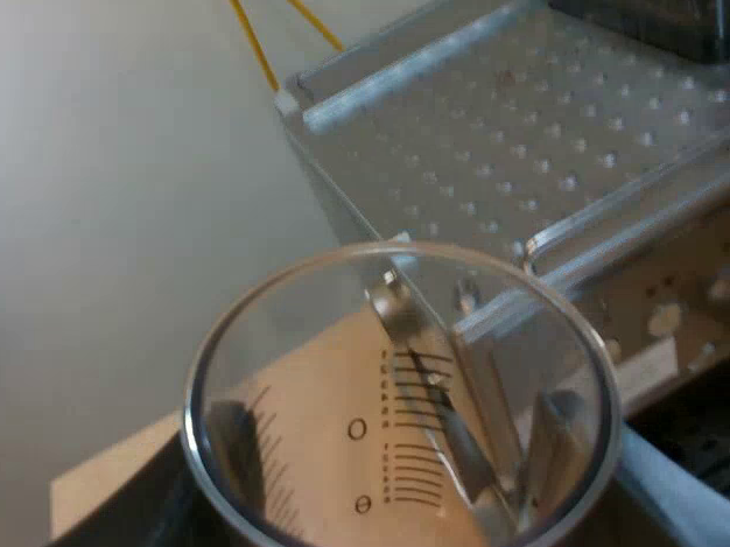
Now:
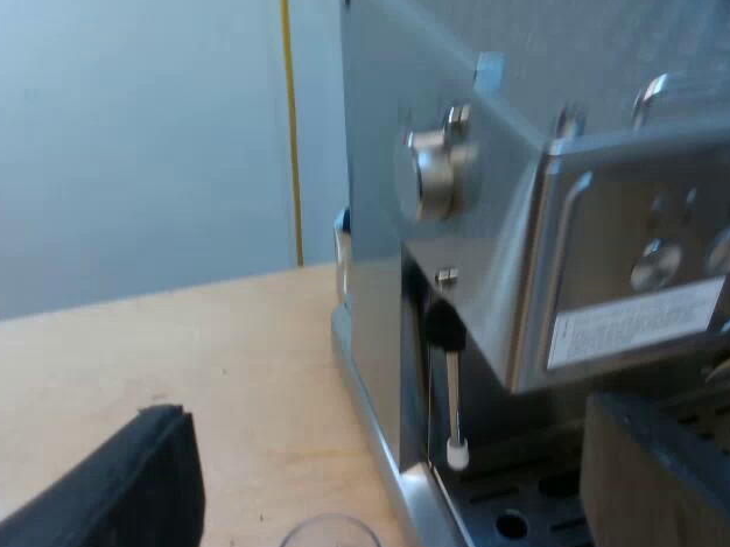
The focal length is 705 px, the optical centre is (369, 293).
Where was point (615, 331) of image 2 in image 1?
hidden
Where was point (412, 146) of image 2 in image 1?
[369, 298]
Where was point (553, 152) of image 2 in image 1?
[459, 331]
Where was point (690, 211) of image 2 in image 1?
[608, 315]
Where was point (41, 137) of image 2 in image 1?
[102, 255]
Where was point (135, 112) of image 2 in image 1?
[172, 203]
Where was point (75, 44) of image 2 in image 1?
[98, 168]
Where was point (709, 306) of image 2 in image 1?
[669, 363]
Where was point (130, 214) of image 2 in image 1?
[201, 289]
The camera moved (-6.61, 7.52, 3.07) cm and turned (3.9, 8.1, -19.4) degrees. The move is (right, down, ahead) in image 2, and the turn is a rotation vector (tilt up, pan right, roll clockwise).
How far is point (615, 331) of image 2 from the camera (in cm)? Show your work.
In image 1: hidden, so can't triangulate
Depth: about 26.0 cm
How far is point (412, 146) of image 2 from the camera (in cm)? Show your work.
In image 1: (369, 298)
Lens distortion: small
With the camera's turn undone = (369, 298) rotated by (-3.9, -8.1, 19.4) degrees = (261, 328)
Parallax in y = 328 - 146 = 182 px
Pixels from centre = 328 - 293 = 35 px
Depth = (focal length * move down - pixels from centre * move ahead) / parallax = (705 * 7.52 - 35 * 3.07) / 182 = (5301.6 - 107.45) / 182 = 5194.15 / 182 = 28.5 cm
